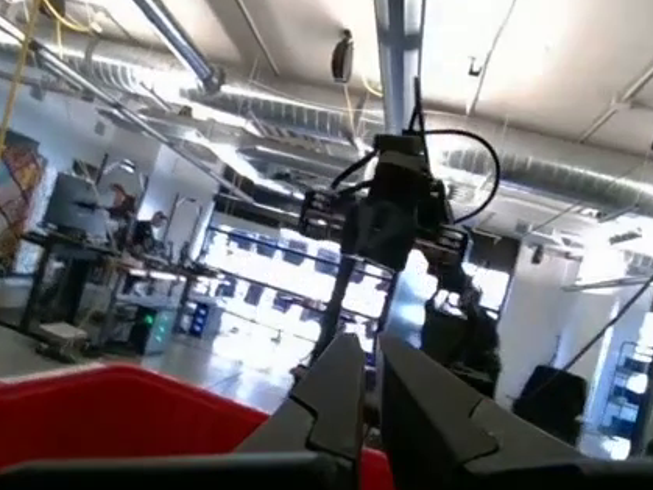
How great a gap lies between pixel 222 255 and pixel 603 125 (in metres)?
3.726

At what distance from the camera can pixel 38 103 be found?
5.462m

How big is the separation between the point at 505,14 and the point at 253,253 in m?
3.362

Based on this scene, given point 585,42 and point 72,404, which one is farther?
point 585,42

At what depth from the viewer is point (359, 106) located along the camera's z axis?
14.125 feet

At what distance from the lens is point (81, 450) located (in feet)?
1.764

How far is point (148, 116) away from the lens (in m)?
5.535

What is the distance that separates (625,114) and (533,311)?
99.93 inches

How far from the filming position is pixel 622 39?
2.901 m

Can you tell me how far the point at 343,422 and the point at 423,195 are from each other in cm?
51.3

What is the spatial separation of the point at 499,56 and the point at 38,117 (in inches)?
187.08

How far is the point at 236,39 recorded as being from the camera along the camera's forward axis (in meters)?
4.163

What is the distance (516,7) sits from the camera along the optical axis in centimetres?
290.6

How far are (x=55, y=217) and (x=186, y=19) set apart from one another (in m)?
1.917

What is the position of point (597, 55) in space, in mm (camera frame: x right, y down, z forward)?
(1640, -1144, 3084)

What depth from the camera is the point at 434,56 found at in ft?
11.788

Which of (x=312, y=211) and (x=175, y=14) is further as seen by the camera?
(x=175, y=14)

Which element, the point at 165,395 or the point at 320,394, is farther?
the point at 165,395

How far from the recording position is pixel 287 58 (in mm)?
4231

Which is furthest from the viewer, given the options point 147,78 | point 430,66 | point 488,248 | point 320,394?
point 488,248

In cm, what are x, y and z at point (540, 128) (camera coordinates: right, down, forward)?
(170.3, -92.5, 406.6)

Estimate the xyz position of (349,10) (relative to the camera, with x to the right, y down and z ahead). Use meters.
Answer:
(0.153, -1.553, 3.388)

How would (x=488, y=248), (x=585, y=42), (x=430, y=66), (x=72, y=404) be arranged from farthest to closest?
(x=488, y=248) → (x=430, y=66) → (x=585, y=42) → (x=72, y=404)
